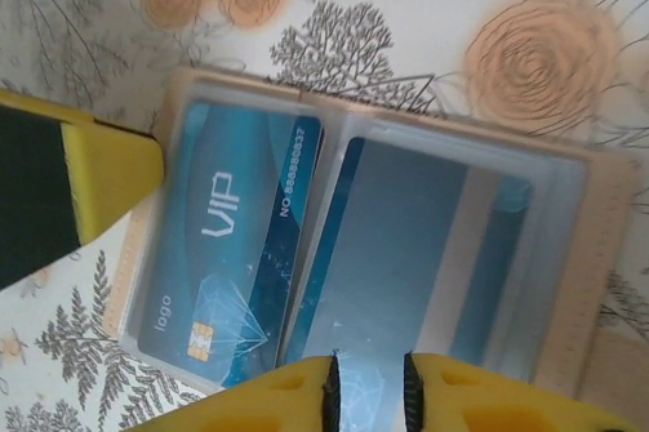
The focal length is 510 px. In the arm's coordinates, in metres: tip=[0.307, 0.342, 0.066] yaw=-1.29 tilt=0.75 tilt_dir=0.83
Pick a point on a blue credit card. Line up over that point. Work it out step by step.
Blue credit card: at (240, 173)
Where the gripper would land: (447, 345)
Offset right in the image ≈ -0.062 m
Offset up in the image ≈ 0.052 m
Image right, in the arm's axes = (cos(yaw), sin(yaw)) = (cos(-1.29), sin(-1.29)) = (0.277, -0.961)
Image up, in the arm's axes = (-sin(yaw), cos(yaw)) = (0.961, 0.277)
Move = offset right × image right + offset up × image up = -0.062 × (0.277, -0.961) + 0.052 × (0.961, 0.277) = (0.033, 0.074) m
New position = tip + move = (0.307, 0.342) + (0.033, 0.074) = (0.340, 0.416) m
Length of the move = √(0.033² + 0.074²) = 0.081 m
Lined up before moving (within 0.02 m)? 0.081 ≥ 0.02, so no
